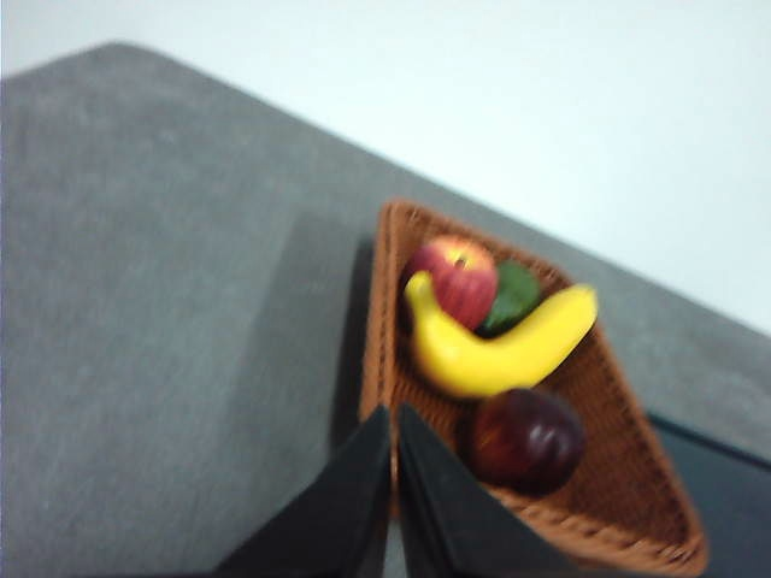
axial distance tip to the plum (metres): 0.147
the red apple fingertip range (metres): 0.254
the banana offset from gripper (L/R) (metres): right: 0.074
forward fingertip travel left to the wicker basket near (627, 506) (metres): 0.151
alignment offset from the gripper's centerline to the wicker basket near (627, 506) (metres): right: 0.135; down: 0.160
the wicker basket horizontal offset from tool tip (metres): right: 0.135
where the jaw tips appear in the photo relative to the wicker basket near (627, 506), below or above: above
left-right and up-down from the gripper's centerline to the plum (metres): right: 0.071; down: 0.110
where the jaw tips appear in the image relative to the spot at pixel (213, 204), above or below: below
